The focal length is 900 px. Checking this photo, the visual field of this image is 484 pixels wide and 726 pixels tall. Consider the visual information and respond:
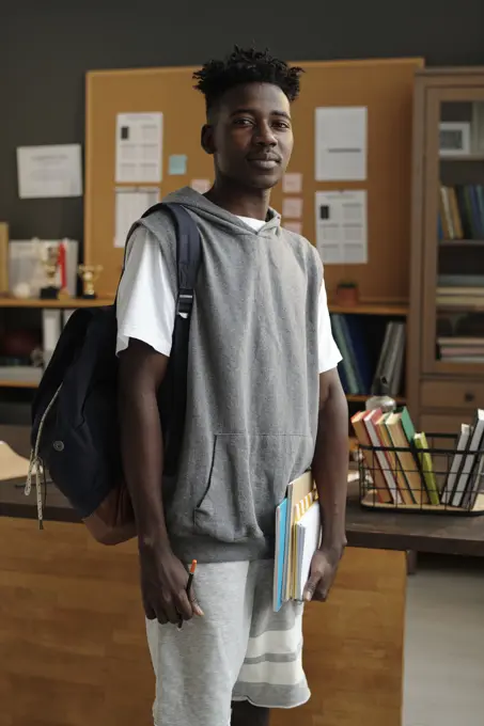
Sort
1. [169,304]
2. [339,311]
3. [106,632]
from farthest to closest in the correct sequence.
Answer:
[339,311], [106,632], [169,304]

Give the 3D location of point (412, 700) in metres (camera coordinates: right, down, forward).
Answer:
(0.48, 0.96, 2.54)

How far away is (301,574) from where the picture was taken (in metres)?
1.39

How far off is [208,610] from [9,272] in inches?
143

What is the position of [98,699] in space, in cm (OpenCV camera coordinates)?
(-30, 70, 187)

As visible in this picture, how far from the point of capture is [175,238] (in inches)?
51.4

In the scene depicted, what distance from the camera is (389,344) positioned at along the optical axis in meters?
4.01

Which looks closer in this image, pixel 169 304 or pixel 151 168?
pixel 169 304

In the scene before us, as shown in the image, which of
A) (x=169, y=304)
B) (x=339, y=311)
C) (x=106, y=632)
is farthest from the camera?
(x=339, y=311)

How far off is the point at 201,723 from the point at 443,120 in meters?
3.04

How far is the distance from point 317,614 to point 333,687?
5.7 inches

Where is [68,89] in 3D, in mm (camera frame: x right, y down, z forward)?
(-882, -1397, 4578)

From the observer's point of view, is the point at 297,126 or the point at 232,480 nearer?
the point at 232,480

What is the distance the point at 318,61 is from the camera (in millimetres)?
4238

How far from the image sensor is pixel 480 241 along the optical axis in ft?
12.5

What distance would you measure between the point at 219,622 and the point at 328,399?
41 centimetres

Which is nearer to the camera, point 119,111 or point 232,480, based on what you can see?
point 232,480

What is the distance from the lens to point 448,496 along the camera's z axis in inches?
71.5

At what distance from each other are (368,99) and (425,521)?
9.46ft

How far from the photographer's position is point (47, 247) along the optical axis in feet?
14.7

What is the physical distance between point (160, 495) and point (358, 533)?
0.53 meters

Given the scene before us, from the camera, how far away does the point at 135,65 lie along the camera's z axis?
4.48 metres

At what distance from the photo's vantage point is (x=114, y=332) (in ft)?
4.39
